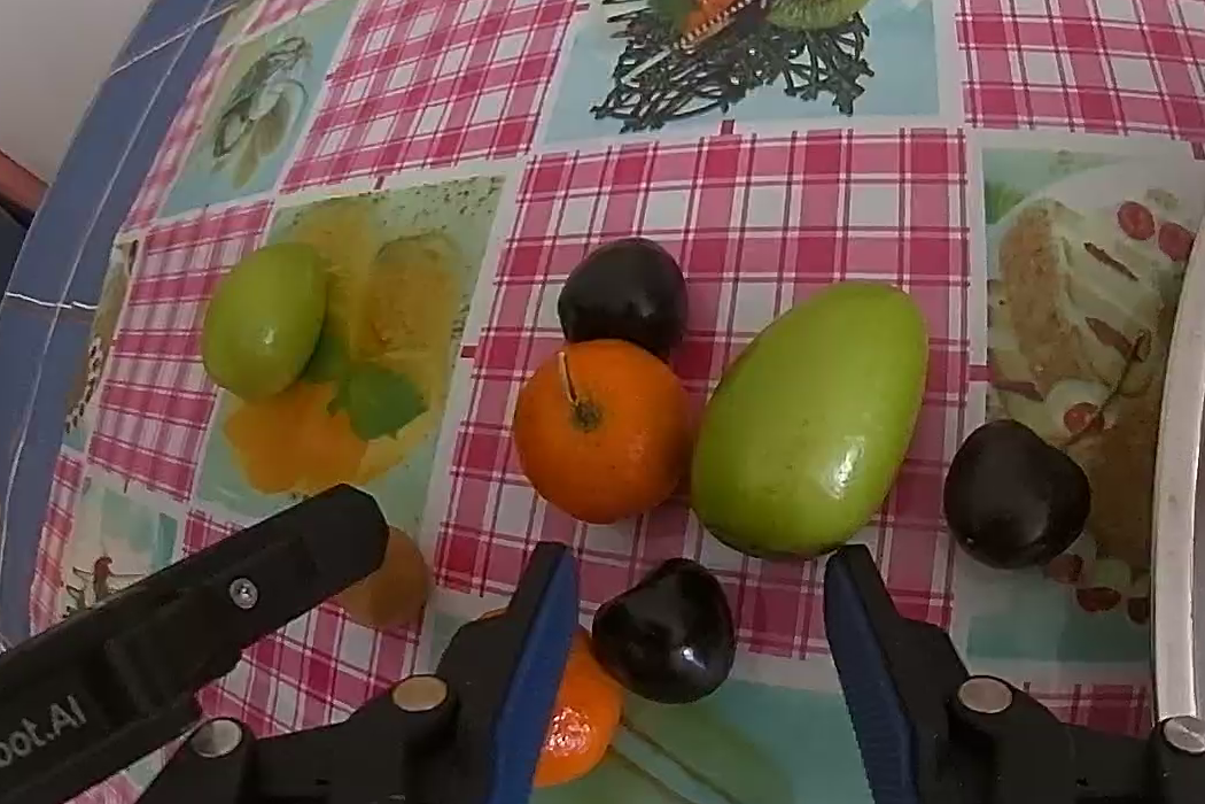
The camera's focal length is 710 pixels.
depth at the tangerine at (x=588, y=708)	11.9 centimeters
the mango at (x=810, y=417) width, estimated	3.5 centimeters
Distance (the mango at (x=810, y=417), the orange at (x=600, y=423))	4.0 centimeters
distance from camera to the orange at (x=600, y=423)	13.0 centimeters
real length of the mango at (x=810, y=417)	5.1 centimeters
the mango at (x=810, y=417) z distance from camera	11.4 centimeters
